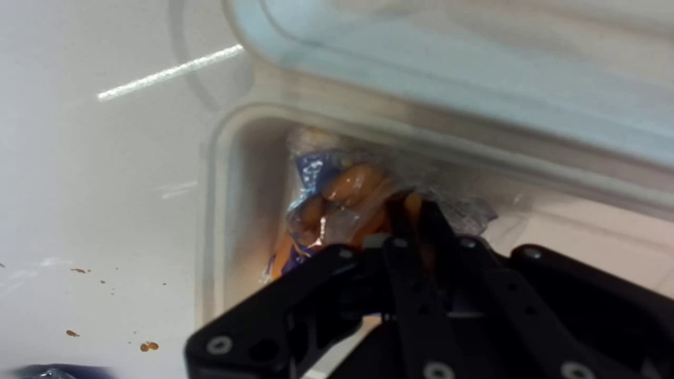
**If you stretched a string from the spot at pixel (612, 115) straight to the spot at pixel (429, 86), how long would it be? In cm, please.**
6.8 cm.

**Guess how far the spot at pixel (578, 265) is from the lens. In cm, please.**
11.4 cm.

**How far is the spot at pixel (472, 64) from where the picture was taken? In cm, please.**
14.5 cm.

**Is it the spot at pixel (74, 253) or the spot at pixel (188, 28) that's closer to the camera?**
The spot at pixel (188, 28).

